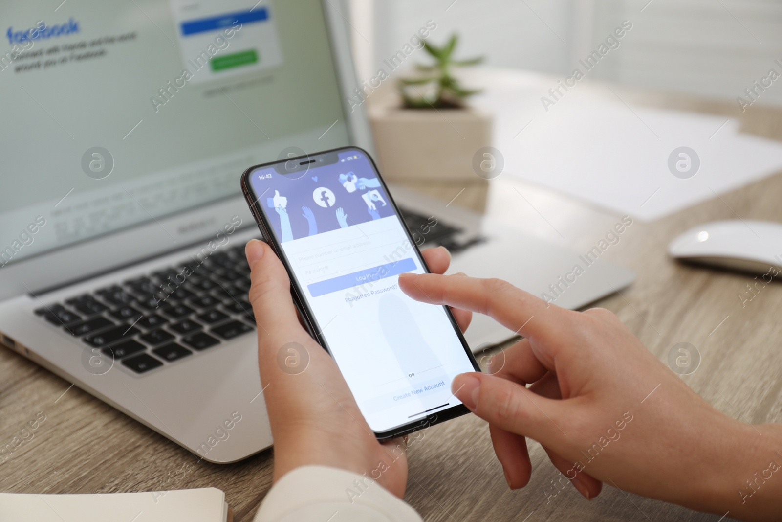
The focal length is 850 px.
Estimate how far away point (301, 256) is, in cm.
39.7
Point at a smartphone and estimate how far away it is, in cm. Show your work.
Pixel: (361, 285)
Endpoints: (293, 159), (434, 422)
Apparent size = √((434 - 293)² + (422 - 159)²) = 298 px
Actual size ≈ 13.9 cm
Distance from the camera = focal length · actual size / apparent size = 850 · 13.9 / 298 = 39.6 cm
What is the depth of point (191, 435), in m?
0.376
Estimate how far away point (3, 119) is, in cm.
46.4
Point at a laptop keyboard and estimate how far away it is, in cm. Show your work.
Pixel: (185, 305)
Endpoints: (63, 330), (479, 239)
Apparent size = √((479 - 63)² + (330 - 239)²) = 426 px
Actual size ≈ 23.2 cm
Distance from the camera = focal length · actual size / apparent size = 850 · 23.2 / 426 = 46.3 cm
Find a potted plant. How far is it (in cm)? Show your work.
Pixel: (433, 130)
Endpoints: (424, 40), (443, 199)
Apparent size = √((443 - 424)² + (199 - 40)²) = 160 px
Actual size ≈ 12.8 cm
Distance from the camera = focal length · actual size / apparent size = 850 · 12.8 / 160 = 68.0 cm
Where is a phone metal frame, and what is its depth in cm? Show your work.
Pixel: (311, 315)
Endpoints: (267, 163), (440, 421)
Apparent size = √((440 - 267)² + (421 - 163)²) = 311 px
Actual size ≈ 14.1 cm
Distance from the camera = focal length · actual size / apparent size = 850 · 14.1 / 311 = 38.5 cm
